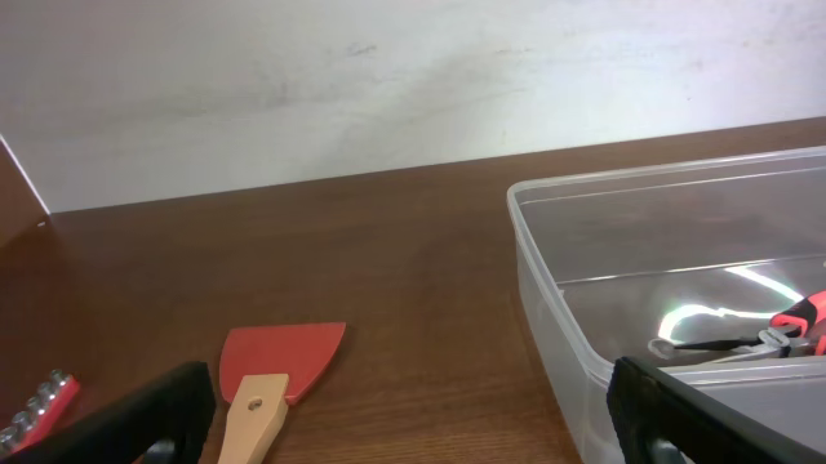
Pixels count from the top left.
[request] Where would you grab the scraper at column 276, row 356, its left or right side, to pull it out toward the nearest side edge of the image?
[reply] Left
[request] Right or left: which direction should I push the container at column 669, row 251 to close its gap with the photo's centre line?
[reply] Left
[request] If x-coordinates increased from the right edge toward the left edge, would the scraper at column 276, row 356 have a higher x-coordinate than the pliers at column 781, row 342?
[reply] Yes
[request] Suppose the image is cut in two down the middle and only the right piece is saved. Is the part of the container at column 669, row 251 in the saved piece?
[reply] Yes
